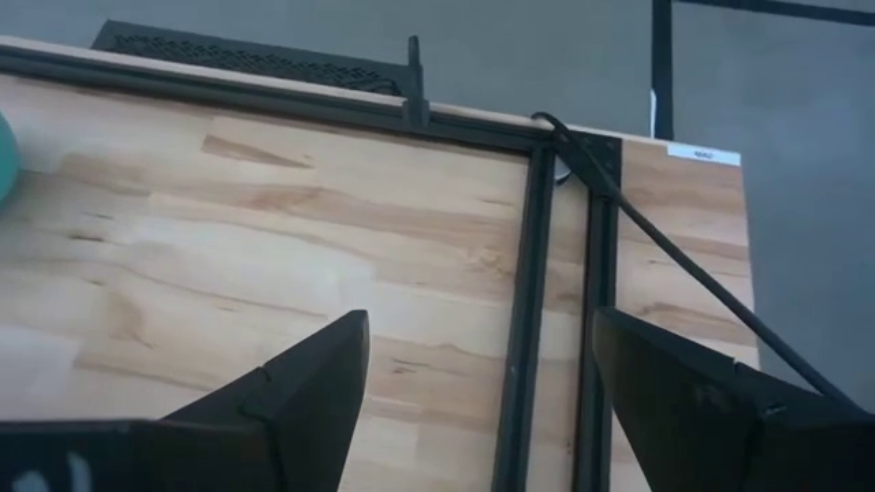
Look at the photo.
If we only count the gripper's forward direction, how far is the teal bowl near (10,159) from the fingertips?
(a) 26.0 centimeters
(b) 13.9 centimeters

(a)

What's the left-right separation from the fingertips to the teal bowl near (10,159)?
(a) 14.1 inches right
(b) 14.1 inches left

(b)

